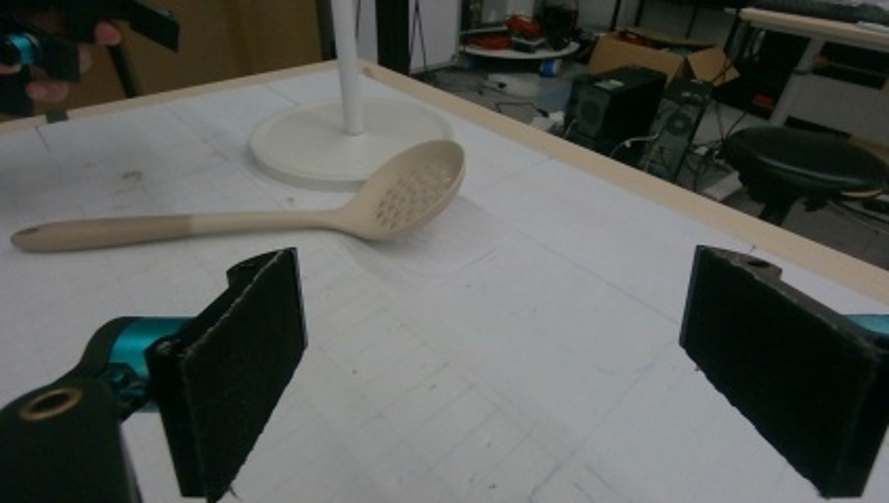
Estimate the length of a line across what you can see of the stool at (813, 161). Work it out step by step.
Real size ~ 25.9 cm
Edges: (743, 183), (857, 148)
Size in pixels = sqrt((857 - 743)**2 + (183 - 148)**2) = 119 px
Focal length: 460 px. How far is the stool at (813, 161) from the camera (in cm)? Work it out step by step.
Depth = focal length * real size / size in pixels = 460 * 25.9 / 119 = 100.1 cm
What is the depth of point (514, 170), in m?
0.445
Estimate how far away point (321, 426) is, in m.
0.225
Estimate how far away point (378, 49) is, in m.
1.898
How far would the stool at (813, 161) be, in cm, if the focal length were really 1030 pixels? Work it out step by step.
Depth = focal length * real size / size in pixels = 1030 * 25.9 / 119 = 224.2 cm
